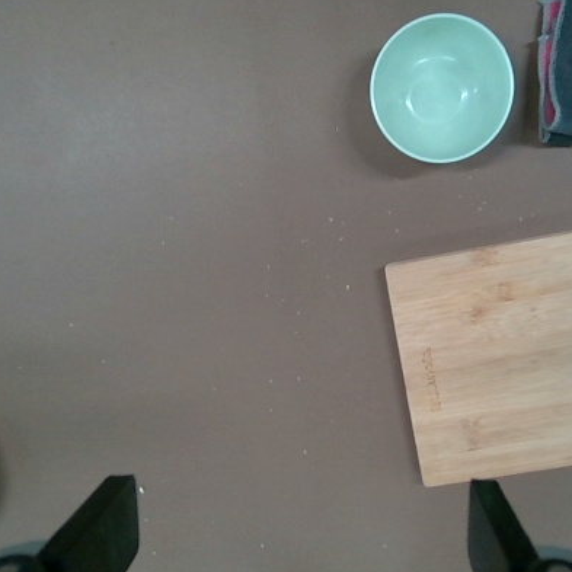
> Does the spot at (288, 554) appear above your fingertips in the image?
no
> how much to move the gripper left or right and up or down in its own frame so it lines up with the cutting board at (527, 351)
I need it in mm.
194 to the right / 48 down
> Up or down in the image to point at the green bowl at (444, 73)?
up
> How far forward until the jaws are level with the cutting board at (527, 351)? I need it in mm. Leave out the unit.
386
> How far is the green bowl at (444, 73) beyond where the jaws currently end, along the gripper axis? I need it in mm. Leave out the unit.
365
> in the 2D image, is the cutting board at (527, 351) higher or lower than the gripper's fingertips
higher
